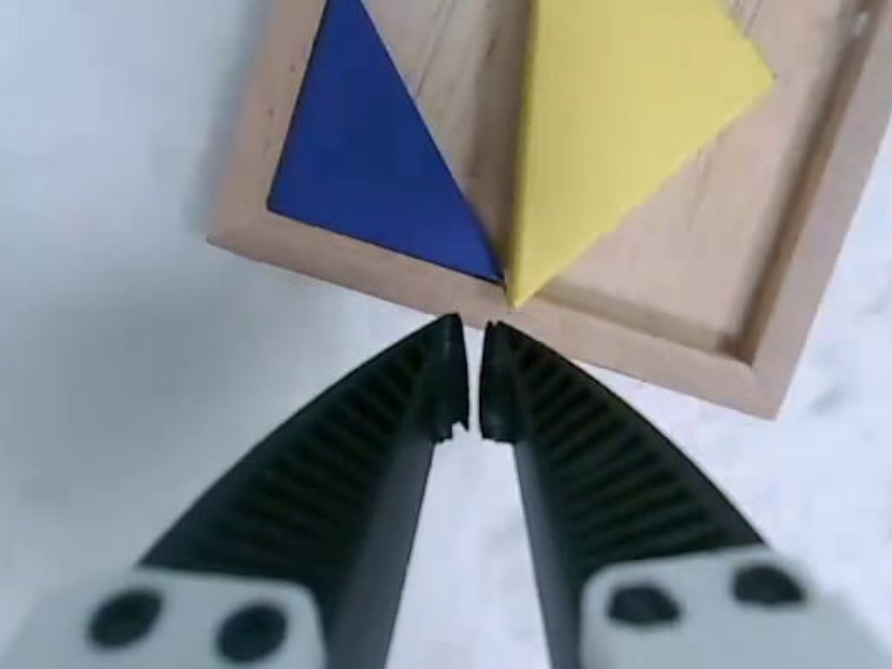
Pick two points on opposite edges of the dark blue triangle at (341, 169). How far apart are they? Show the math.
Actual size ≈ 4.0 cm
Opposite edges: (268, 209), (424, 125)
Apparent size = sqrt((424 - 268)^2 + (209 - 125)^2) = 177 px
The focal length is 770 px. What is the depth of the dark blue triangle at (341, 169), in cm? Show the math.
Depth = focal length * actual size / apparent size = 770 * 4.0 / 177 = 17.4 cm
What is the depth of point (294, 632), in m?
0.07
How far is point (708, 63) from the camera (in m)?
0.18
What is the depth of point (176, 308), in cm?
18.4
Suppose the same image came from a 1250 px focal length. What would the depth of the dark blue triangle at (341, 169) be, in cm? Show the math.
Depth = focal length * actual size / apparent size = 1250 * 4.0 / 177 = 28.2 cm
